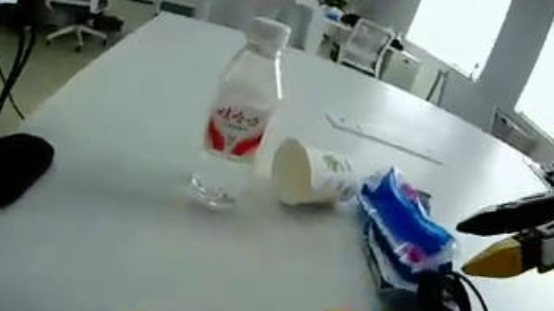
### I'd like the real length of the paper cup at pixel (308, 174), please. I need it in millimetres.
88

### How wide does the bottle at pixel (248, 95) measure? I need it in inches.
1.8

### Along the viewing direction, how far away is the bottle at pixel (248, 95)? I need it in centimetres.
25.4

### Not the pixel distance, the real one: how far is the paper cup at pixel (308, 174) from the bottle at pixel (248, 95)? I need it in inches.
4.2

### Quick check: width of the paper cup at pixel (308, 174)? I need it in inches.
2.1

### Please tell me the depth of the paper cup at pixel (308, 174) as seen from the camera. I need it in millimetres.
319

